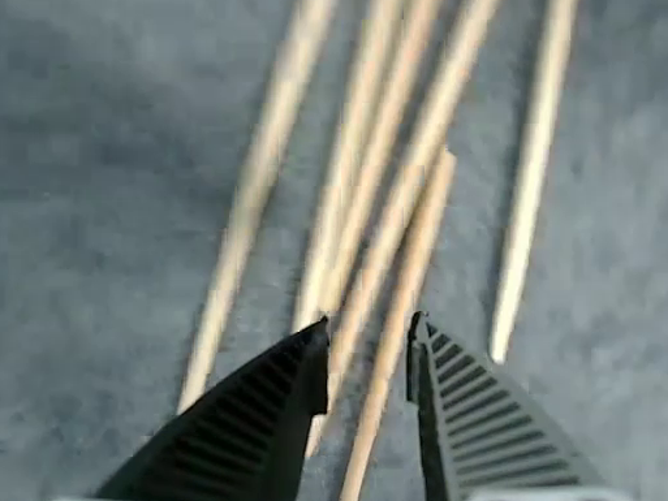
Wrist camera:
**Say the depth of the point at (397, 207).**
16.9 centimetres

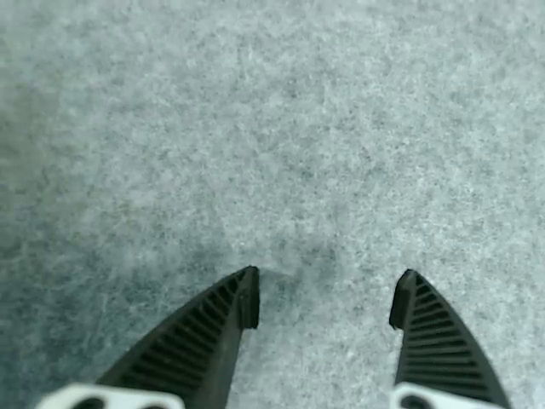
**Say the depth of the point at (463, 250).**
15.7 centimetres

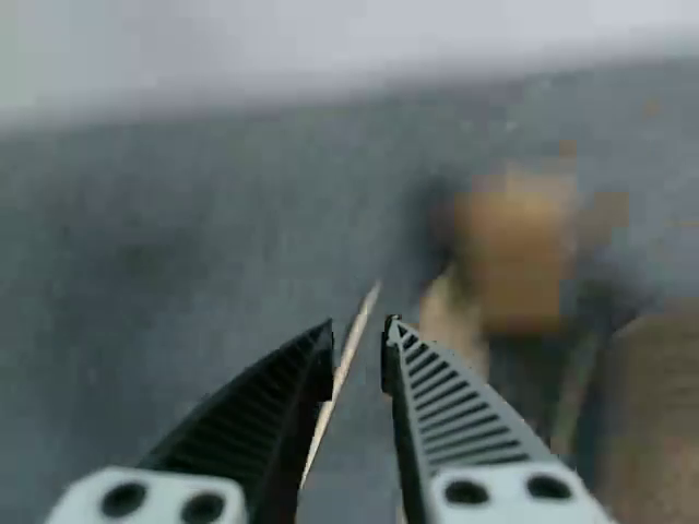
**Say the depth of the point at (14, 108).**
43.5 centimetres

